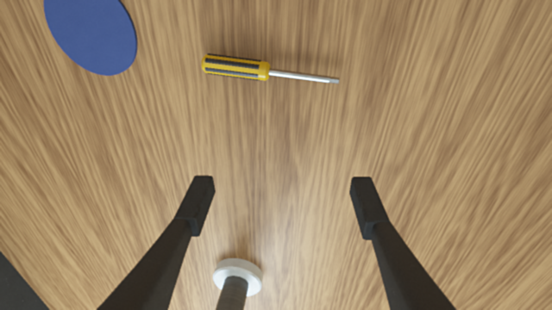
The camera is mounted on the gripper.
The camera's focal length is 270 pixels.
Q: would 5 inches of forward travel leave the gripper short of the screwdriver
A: yes
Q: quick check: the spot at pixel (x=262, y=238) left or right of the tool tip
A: left
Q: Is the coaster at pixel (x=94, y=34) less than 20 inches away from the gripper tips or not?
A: yes
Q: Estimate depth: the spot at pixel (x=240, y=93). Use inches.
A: roughly 11.9 inches
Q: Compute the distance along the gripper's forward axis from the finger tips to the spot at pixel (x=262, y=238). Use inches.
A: roughly 7.9 inches
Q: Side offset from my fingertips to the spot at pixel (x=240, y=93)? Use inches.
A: left 2.0 inches
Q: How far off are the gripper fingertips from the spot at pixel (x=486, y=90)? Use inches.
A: roughly 10.5 inches
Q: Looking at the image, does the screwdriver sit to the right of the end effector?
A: no
